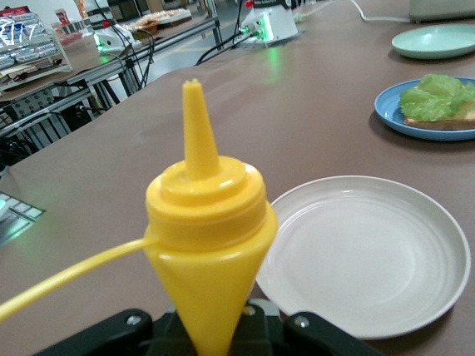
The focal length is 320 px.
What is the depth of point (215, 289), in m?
0.100
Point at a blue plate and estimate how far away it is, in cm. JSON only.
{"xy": [386, 102], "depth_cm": 54.3}
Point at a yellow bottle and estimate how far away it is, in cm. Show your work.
Position in the image: (212, 219)
Edge pixels: (146, 205), (267, 248)
Apparent size = sqrt((267 - 146)^2 + (248 - 205)^2) = 128 px
Actual size ≈ 4.1 cm
Distance = focal length * actual size / apparent size = 320 * 4.1 / 128 = 10.2 cm
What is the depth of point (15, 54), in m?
1.276
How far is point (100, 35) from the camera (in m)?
1.613
